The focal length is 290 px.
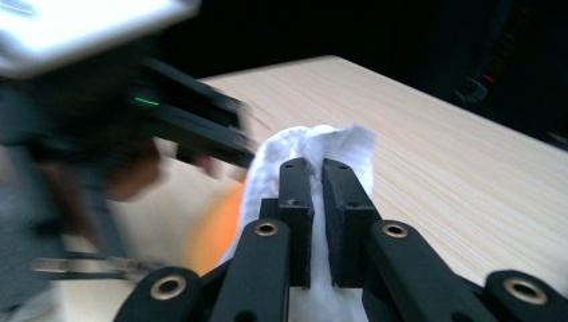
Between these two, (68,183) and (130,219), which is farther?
(130,219)

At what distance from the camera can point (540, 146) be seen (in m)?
0.427

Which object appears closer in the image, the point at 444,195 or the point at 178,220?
the point at 178,220

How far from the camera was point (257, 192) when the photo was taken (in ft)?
0.383

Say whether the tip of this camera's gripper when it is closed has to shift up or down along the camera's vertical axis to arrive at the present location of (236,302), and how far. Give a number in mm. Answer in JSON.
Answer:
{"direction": "down", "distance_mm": 17}

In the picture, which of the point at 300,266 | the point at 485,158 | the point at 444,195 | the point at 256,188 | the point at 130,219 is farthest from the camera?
the point at 485,158

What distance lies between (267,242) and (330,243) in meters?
0.028

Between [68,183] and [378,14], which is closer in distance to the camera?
[68,183]

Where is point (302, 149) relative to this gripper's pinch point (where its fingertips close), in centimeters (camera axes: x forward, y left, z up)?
(0.6, 0.1, 1.1)

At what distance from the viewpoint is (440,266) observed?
55 millimetres

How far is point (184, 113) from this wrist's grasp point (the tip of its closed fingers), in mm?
78

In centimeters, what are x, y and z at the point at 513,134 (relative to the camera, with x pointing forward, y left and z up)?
(45.1, -36.0, 4.1)

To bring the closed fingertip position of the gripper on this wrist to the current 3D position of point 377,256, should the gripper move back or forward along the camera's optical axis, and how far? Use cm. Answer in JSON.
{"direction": "back", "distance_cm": 4.9}

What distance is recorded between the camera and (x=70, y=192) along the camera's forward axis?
0.123 m

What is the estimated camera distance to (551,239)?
28.2cm

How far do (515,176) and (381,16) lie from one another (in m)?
1.243

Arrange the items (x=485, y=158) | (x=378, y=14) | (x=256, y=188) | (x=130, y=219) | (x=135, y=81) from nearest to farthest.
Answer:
1. (x=256, y=188)
2. (x=135, y=81)
3. (x=130, y=219)
4. (x=485, y=158)
5. (x=378, y=14)

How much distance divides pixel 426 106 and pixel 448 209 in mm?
268

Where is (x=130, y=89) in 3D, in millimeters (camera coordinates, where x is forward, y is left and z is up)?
(141, 75, 35)

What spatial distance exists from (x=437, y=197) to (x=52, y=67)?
0.340 m

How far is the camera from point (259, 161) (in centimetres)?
12.7

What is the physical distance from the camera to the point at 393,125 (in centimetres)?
44.7

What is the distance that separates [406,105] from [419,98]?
52 mm

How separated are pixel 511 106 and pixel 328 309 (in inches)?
76.98

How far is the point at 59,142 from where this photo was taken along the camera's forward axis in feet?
0.395

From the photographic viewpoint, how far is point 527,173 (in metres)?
0.370

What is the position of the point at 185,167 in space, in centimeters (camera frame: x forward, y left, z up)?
(33.3, 11.2, -0.7)
